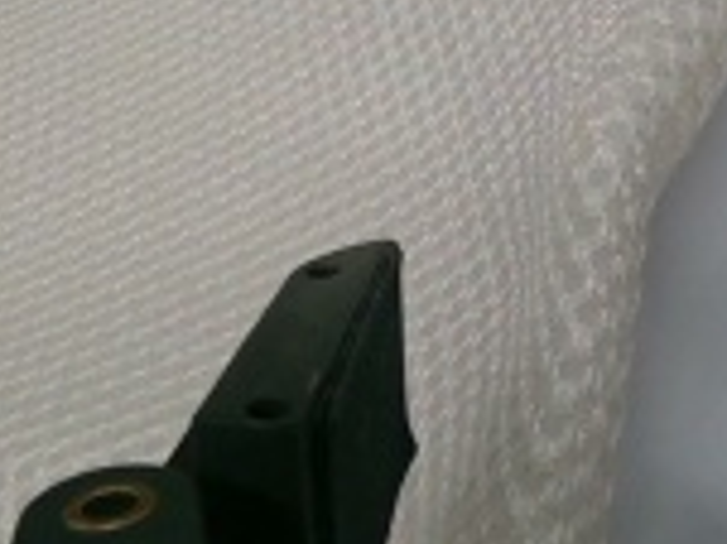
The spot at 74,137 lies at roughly 19.0 centimetres from the camera.
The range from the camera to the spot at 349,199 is 16.5 centimetres.
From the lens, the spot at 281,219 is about 16.8 centimetres away.
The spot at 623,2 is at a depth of 15.9 centimetres.
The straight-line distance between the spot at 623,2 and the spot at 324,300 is 9.2 centimetres.
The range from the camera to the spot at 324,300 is 9.1 centimetres.
